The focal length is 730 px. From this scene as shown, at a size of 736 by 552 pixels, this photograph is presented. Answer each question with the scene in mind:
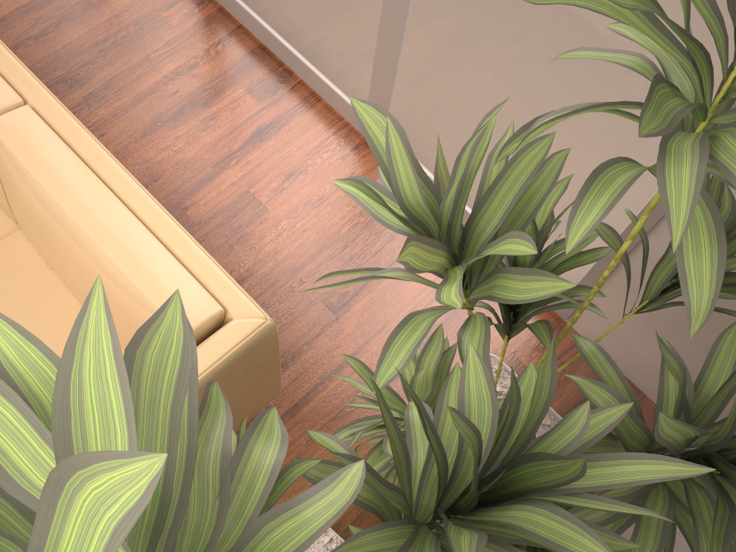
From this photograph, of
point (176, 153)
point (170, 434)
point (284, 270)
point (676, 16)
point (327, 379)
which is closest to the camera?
point (170, 434)

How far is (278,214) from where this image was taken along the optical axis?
2814 millimetres

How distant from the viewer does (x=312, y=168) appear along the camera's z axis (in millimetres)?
2917

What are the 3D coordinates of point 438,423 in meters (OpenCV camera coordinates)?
(0.13, 0.27, 1.34)

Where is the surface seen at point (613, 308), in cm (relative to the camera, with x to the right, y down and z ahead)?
(82, 11, 248)

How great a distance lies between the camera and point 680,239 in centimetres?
99

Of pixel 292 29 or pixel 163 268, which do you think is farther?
pixel 292 29

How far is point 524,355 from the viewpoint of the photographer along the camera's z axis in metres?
2.66

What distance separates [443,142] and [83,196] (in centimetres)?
128

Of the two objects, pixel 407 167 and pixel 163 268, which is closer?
pixel 407 167

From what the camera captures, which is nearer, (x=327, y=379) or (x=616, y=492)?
(x=616, y=492)

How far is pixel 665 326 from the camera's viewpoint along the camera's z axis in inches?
92.0

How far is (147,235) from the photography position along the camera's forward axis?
71.3 inches

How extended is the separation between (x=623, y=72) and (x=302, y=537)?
1.52 meters

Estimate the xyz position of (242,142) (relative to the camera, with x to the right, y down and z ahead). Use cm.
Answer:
(-49, -52, 294)

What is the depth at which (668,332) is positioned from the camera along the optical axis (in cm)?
235

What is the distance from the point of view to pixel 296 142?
296 centimetres

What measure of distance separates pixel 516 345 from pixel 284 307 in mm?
856

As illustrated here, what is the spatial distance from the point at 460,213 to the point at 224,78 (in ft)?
6.63

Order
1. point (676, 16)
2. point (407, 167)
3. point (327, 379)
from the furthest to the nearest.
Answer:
point (327, 379), point (676, 16), point (407, 167)

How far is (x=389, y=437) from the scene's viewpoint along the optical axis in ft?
4.13

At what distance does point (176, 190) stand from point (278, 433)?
2.01 metres

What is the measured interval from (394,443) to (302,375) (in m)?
1.30
